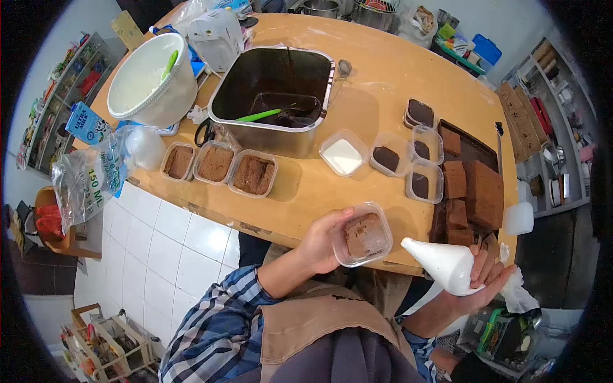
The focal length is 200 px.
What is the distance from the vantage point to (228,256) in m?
1.02

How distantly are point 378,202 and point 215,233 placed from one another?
0.99 metres

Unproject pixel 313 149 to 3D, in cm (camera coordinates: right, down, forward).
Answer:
(1.3, -8.3, 37.1)

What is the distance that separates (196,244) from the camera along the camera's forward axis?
1.03m

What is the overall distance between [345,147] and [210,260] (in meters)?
1.03

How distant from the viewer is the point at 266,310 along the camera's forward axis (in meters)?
0.23

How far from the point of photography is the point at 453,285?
6.41 inches

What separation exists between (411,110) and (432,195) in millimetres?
185

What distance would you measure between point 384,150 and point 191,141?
414mm

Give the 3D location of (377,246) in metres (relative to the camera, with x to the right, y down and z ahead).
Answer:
(0.098, 0.075, 0.254)

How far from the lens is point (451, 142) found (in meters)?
0.37

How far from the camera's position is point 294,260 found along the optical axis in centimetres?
26.3

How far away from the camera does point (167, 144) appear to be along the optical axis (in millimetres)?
373

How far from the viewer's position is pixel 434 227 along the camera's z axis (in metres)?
0.32

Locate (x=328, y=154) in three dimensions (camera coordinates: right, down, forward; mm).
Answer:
(41, -71, 358)

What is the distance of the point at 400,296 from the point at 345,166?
41.6cm

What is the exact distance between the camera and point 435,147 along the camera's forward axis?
0.37 meters
